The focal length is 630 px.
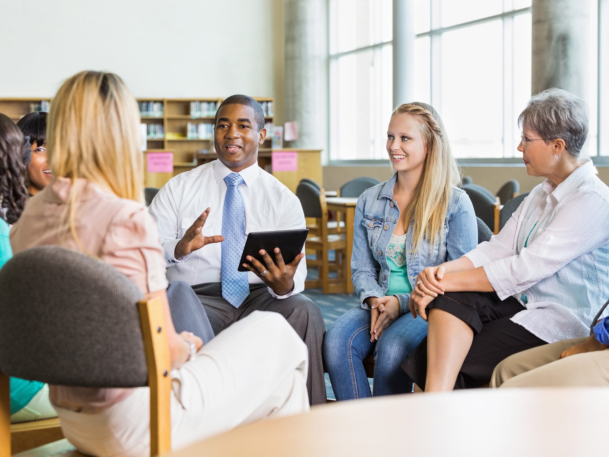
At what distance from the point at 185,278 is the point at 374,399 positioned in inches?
66.1

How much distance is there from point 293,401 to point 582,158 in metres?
1.29

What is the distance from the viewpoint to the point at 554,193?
6.45 feet

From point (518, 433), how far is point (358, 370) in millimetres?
1407

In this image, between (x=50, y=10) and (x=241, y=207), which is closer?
(x=241, y=207)

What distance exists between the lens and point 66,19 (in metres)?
9.89

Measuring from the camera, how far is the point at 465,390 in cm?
85

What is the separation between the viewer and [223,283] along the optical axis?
2344mm

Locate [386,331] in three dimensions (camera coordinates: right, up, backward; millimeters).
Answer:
(271, -340, -2086)

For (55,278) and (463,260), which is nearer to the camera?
(55,278)

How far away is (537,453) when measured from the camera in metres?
0.66

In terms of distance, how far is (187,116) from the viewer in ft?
33.5

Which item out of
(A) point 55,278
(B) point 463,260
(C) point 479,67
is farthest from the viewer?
(C) point 479,67

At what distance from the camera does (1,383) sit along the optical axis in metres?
1.23

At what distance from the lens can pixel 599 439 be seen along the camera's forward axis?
2.27 feet

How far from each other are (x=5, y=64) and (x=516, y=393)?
34.4 ft

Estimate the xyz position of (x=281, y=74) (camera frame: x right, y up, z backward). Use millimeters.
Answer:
(-418, 2745, -11167)

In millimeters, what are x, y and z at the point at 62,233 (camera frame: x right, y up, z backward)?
(-452, -10, -1166)

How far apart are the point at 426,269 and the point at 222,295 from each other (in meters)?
0.81

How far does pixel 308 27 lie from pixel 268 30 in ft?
2.97

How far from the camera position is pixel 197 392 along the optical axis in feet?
3.90

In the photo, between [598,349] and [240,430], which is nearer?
[240,430]

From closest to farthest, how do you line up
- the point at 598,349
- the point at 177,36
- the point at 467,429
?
the point at 467,429
the point at 598,349
the point at 177,36
